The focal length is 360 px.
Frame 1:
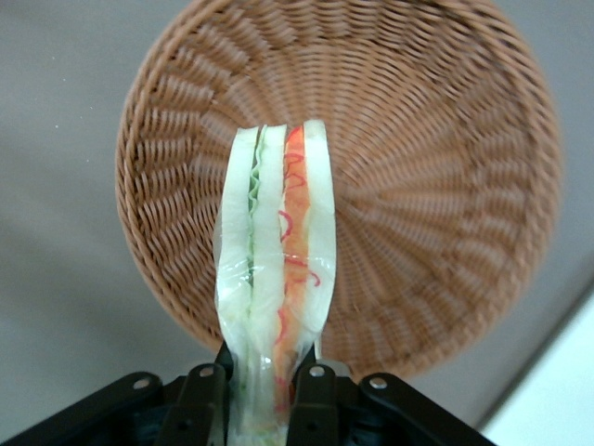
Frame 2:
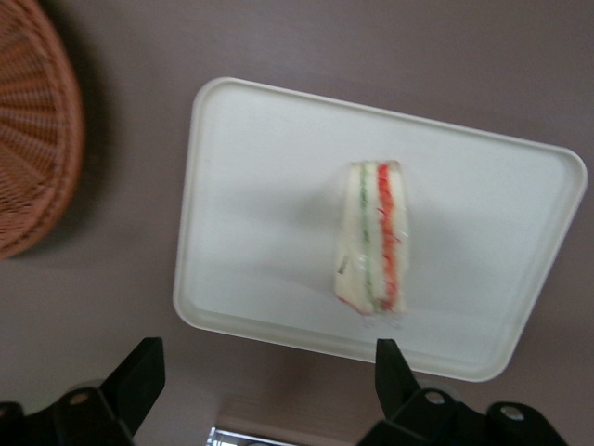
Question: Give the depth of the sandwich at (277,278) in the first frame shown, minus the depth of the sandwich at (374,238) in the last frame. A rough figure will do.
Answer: -0.21 metres

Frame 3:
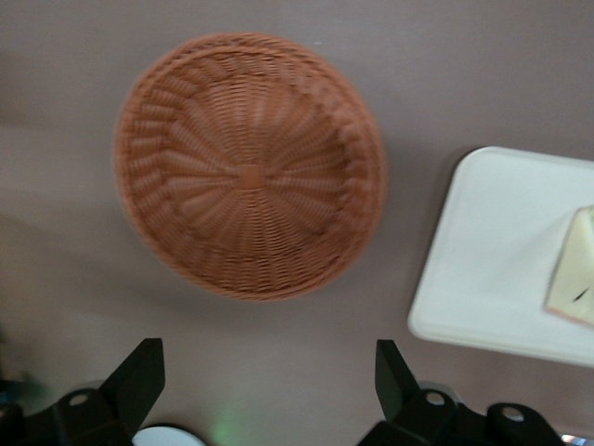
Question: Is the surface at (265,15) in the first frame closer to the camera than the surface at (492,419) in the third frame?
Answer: nope

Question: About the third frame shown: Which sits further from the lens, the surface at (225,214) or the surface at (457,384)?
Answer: the surface at (457,384)

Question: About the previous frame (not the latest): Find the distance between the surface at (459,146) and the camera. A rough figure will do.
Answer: approximately 0.34 metres

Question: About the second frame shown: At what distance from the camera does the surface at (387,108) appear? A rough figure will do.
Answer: approximately 0.34 metres

